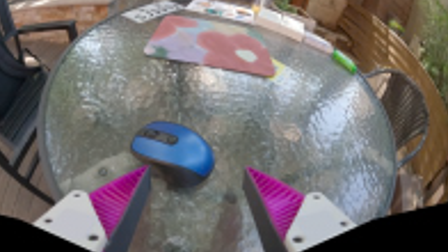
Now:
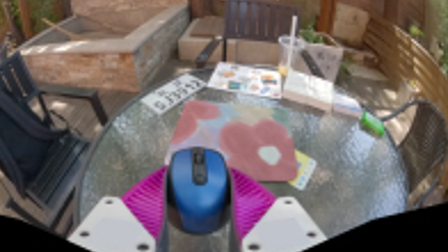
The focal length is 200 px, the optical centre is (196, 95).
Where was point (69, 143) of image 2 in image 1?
[40, 79]
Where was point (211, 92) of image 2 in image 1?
[189, 13]
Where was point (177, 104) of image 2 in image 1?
[156, 17]
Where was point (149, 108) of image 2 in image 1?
[129, 19]
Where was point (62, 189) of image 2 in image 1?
[29, 122]
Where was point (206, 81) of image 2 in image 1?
[184, 6]
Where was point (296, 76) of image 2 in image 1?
[268, 12]
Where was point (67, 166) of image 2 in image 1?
[36, 100]
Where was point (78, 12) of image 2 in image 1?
out of view
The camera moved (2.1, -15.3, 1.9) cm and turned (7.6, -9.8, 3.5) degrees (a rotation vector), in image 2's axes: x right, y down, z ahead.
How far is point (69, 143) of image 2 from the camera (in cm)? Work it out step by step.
Match in image 1: (40, 79)
Lens distortion: too large to triangulate
Estimated depth ≈ 76.3 cm
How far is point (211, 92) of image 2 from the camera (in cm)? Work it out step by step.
Match in image 1: (189, 13)
Lens distortion: too large to triangulate
Estimated depth ≈ 53.6 cm
